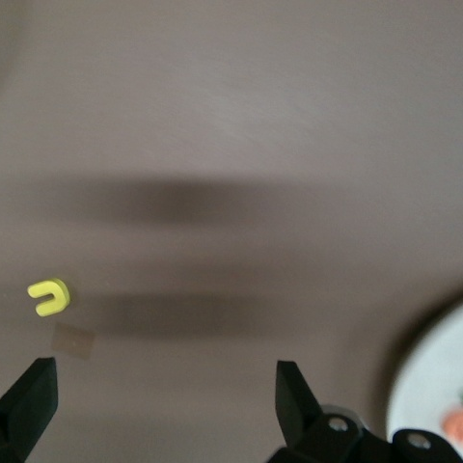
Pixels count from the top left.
Depth-wise, along the approach, the beige plate at (448, 370) lies in front of the fingers by 8.3 cm.
Getting the TCP in line with the beige plate at (448, 370) takes 18.6 cm right and 4.5 cm down.
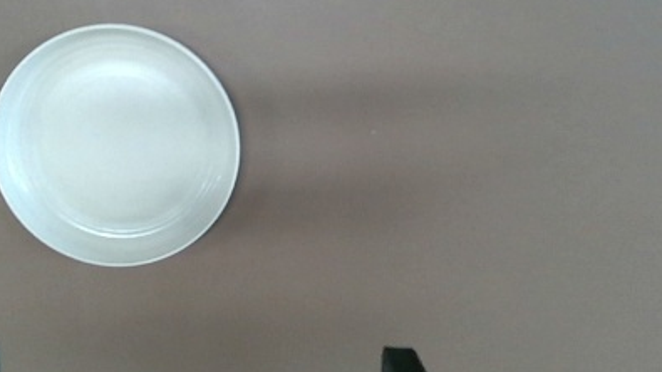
Depth-wise, along the approach, the beige plate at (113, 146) lies in front of the fingers by 37.6 cm.
